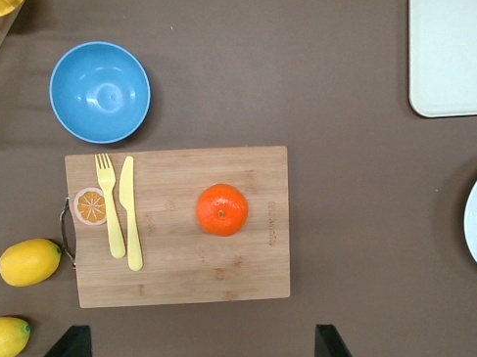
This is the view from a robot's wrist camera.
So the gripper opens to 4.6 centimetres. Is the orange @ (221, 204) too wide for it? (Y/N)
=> Y
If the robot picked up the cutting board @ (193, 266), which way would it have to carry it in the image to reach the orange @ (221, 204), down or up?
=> up
